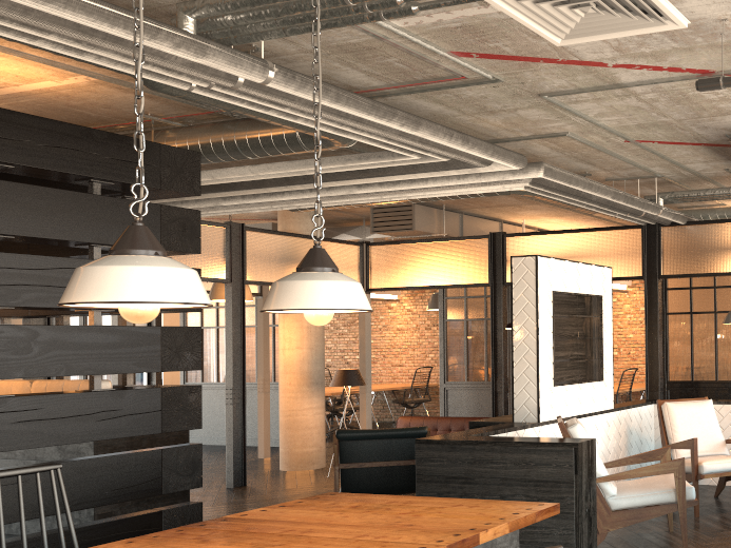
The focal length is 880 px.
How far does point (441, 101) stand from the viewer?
6.33m

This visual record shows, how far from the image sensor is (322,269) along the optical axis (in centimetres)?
329

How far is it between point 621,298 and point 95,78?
10.1m

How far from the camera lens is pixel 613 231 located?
31.5ft

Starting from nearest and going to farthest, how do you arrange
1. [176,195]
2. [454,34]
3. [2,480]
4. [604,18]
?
[604,18], [454,34], [2,480], [176,195]

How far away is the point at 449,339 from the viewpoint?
12.2 m

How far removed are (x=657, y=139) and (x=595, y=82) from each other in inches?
65.2

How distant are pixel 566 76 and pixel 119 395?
3.31 metres

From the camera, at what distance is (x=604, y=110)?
20.4ft

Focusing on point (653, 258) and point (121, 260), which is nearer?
point (121, 260)

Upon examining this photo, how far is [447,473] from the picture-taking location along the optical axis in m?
5.76

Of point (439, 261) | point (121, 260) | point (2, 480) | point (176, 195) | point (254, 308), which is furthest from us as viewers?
point (254, 308)

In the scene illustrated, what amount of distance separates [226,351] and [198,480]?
3.77 meters

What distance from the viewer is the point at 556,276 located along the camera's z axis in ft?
22.9

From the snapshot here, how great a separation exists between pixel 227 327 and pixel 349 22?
631 centimetres

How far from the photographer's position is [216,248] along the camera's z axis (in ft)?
33.4

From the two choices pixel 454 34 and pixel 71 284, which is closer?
pixel 71 284

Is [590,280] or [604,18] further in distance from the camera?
[590,280]

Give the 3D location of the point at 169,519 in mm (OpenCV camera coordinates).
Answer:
(-1157, 1564, 6345)

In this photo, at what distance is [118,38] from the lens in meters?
4.36

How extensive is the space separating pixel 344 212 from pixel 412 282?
4.11 ft

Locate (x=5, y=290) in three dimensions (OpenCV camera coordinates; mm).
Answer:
(-1778, 106, 5729)

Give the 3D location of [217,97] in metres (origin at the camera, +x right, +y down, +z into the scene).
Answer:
(-0.69, -0.89, 5.15)
